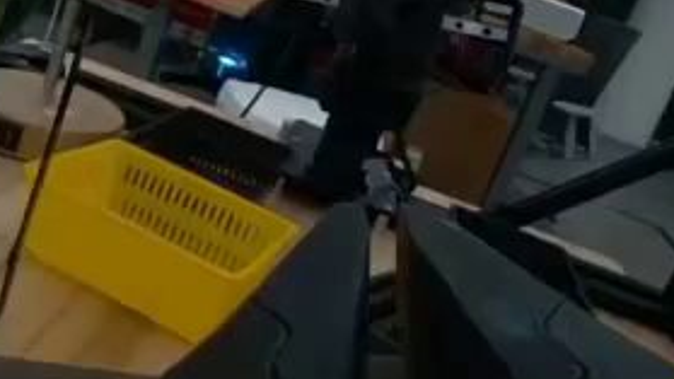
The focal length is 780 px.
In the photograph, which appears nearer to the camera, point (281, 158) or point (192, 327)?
point (192, 327)

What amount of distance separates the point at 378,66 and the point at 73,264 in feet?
0.85

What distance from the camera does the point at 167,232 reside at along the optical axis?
0.60 metres

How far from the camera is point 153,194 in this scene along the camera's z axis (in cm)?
59.7

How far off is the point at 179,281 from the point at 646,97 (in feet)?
15.13

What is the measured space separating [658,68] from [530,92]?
2367 mm

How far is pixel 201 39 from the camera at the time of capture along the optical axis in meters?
3.13

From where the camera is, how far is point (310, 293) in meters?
0.08

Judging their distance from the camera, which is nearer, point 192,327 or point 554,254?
point 192,327

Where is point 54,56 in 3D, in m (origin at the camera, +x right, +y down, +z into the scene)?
(-0.253, -0.119, 0.684)

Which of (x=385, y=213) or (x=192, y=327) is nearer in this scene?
(x=192, y=327)

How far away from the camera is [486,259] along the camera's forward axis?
87 millimetres

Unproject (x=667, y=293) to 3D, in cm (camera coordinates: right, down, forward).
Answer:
(34.2, 10.6, 82.9)

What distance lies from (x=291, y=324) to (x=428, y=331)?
23 millimetres

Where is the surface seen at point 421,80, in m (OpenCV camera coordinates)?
(0.064, -0.083, 0.593)

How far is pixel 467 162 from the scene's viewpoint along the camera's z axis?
2812mm

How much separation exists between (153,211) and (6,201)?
106 millimetres

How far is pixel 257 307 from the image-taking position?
7.4 cm

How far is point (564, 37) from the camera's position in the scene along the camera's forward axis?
7.997 feet

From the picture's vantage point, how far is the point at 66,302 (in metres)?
0.47

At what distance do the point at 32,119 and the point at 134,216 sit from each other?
12.8 centimetres
